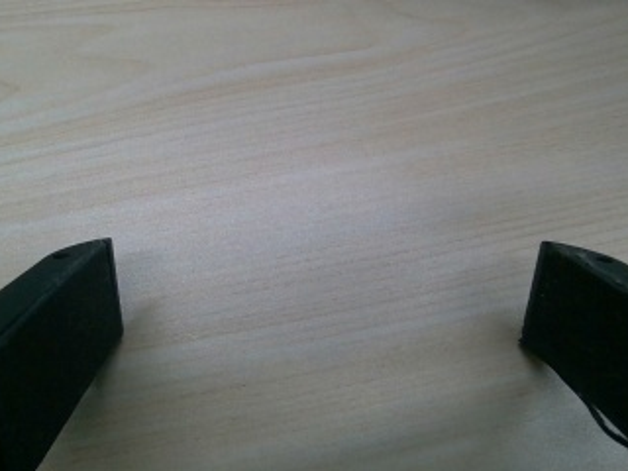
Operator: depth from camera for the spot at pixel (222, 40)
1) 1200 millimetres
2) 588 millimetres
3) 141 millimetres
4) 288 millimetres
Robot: 3)
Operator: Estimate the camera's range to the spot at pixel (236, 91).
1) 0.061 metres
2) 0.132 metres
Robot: 2)
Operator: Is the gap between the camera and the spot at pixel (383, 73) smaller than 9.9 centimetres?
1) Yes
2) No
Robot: 2)
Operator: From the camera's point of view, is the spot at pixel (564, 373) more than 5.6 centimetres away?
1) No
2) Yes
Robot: 2)
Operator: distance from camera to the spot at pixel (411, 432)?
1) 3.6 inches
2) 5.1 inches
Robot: 1)
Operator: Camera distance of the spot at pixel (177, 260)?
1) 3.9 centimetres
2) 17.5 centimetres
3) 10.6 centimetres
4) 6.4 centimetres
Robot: 3)
